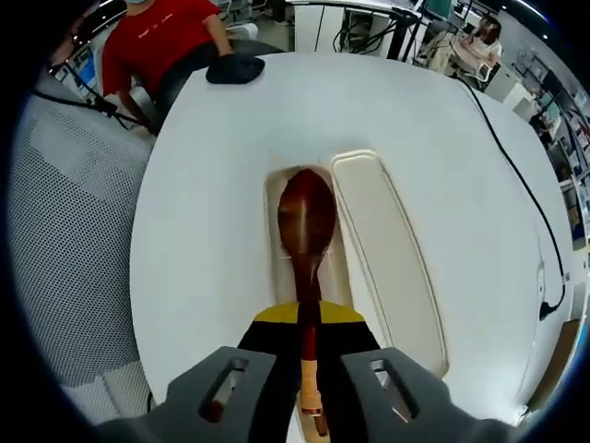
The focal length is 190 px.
**Question:** What's the distance from my viewpoint to pixel (396, 176)?
**Answer:** 17.0 centimeters

**Question:** Let me check the distance from pixel (336, 194) to pixel (396, 176).
**Answer:** 6.6 centimeters

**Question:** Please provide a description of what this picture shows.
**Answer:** A gripper with black and yellow fingers is positioned at a dark reddish-brown spoon above an open, pale case on a white table, with people seated in the background.

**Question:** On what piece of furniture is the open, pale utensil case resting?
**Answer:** On the white table.

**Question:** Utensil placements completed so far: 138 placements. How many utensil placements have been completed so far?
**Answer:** A total of 138 placements have been completed so far.

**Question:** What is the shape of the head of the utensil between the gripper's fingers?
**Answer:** The head of the utensil is oval.

**Question:** How far back from the lens is the dark-red wooden spoon at (307, 231)?
**Answer:** 13.1 centimeters

**Question:** Length of the straight line joining pixel (150, 254) and the dark-red wooden spoon at (307, 231)?
**Answer:** 15.5 centimeters

